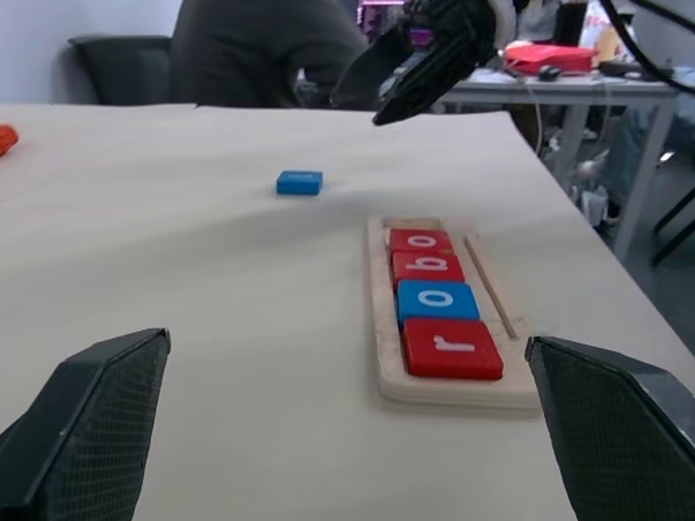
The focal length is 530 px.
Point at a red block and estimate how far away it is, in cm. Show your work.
Pixel: (457, 349)
Endpoints: (405, 347), (496, 351)
Size in pixels = sqrt((496 - 405)**2 + (351 - 347)**2) = 91 px
Real size ~ 3.2 cm
Depth = focal length * real size / size in pixels = 530 * 3.2 / 91 = 18.6 cm
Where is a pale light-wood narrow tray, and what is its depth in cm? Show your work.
Pixel: (493, 311)
Endpoints: (373, 318), (513, 311)
Size in pixels = sqrt((513 - 373)**2 + (318 - 311)**2) = 140 px
Real size ~ 6.0 cm
Depth = focal length * real size / size in pixels = 530 * 6.0 / 140 = 22.7 cm
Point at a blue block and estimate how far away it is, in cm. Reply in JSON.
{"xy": [439, 300], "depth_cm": 21.4}
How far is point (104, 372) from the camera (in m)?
0.073
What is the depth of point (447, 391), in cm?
17.7
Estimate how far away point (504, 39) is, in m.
0.298
